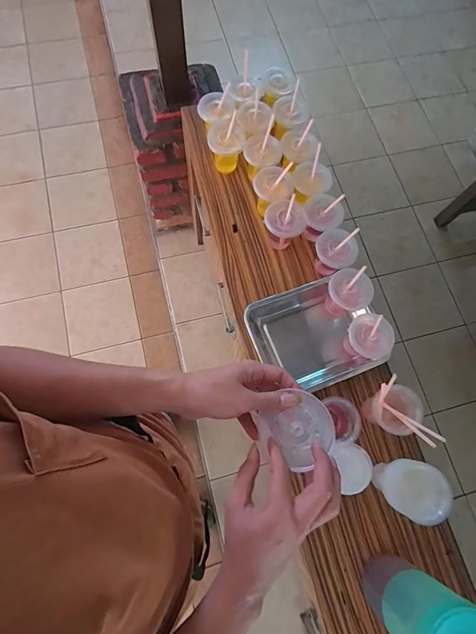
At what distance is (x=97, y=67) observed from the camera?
1.997 metres

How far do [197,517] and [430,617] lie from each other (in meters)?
0.335

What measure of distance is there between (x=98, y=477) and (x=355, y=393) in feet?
1.894

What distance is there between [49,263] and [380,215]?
1495 millimetres

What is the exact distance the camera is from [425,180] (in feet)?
5.377

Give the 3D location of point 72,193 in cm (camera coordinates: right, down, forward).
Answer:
(-79.0, -58.8, 162.8)

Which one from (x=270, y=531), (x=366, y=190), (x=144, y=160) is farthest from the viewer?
(x=366, y=190)

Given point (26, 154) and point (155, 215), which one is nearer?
point (155, 215)

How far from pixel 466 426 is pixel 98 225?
1.765m

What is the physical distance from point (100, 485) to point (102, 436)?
85mm

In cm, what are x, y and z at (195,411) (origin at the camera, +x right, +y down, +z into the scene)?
(-4.8, 10.8, 39.2)

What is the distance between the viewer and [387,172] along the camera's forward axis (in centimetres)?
162.0

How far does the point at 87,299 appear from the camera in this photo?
1.485 meters

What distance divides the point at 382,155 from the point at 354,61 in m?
0.599

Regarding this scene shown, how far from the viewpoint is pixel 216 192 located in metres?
0.898

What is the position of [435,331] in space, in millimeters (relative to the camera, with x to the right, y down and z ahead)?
(815, 60, 1408)

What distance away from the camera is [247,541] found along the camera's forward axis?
0.348m

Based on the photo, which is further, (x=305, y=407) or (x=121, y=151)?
(x=121, y=151)

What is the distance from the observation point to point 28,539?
20.4 cm

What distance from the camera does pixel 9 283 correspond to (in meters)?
1.476

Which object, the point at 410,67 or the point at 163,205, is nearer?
the point at 163,205

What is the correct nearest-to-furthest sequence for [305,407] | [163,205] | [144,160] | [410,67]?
[305,407], [144,160], [163,205], [410,67]

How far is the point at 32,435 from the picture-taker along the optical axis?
259 millimetres
